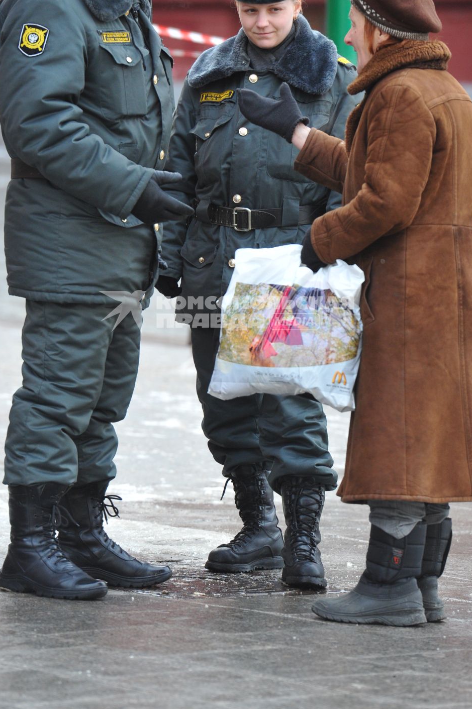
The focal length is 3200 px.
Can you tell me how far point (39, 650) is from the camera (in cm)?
762

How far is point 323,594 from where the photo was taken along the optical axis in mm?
9175

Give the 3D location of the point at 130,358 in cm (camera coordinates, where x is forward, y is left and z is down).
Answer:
(930, 31, 1)

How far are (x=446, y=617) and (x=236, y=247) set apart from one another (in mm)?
1460

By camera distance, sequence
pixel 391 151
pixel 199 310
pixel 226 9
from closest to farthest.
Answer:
pixel 391 151 → pixel 199 310 → pixel 226 9

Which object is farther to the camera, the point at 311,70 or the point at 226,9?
the point at 226,9

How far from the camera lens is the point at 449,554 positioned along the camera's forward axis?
1028cm

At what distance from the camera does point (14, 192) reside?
29.2ft

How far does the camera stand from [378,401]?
8.46 metres

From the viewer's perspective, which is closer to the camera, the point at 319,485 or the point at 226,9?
the point at 319,485

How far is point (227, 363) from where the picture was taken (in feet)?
28.6

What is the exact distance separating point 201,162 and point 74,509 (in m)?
1.15

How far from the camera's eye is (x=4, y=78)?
341 inches

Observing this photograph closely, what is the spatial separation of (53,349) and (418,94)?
1.28m

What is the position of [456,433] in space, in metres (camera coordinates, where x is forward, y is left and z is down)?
(8.44, -0.58, 0.21)

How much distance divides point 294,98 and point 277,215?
0.37 m

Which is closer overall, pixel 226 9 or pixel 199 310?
pixel 199 310

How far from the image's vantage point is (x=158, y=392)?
15987 millimetres

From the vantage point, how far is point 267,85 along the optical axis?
31.5 feet

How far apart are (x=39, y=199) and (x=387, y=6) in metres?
1.13

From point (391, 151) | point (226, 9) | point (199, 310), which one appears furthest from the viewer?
point (226, 9)

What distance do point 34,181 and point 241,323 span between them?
0.71m

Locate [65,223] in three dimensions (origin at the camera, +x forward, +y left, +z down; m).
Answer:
(8.78, 0.47, -0.36)
